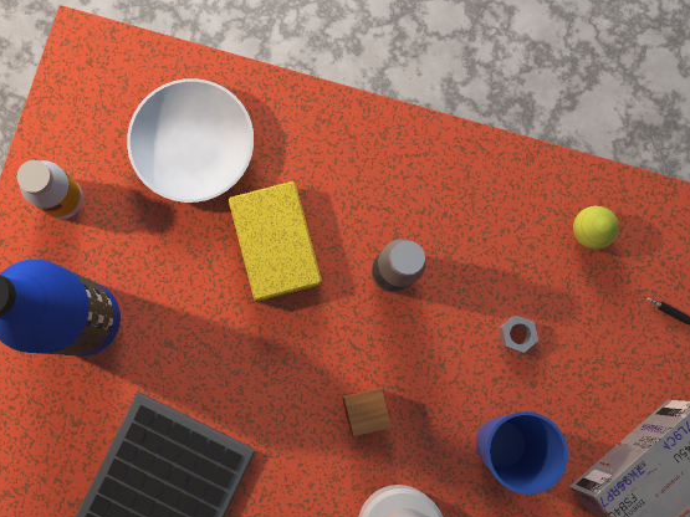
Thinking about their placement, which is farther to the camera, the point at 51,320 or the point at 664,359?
the point at 664,359

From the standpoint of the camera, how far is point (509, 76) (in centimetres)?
163.3

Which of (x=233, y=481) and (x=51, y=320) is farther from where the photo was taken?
(x=233, y=481)

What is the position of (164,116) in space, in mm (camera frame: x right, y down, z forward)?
(-186, -147, 917)

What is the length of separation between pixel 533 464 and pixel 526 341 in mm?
119

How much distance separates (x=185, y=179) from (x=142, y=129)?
6.7 cm

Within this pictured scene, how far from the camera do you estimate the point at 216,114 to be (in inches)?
36.28

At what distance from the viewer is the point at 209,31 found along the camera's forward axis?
1.606 meters

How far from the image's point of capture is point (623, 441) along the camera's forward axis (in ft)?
2.982

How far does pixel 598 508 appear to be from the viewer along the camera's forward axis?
861 mm

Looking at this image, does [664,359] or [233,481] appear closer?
[233,481]

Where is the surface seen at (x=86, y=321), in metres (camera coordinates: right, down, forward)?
(-0.217, 0.053, 0.745)

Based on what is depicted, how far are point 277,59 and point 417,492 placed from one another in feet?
3.151

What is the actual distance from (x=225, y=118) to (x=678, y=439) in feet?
1.727

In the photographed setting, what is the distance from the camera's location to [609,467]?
0.873 meters

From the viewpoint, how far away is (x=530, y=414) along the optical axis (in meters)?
0.818

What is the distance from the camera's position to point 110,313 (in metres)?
0.840
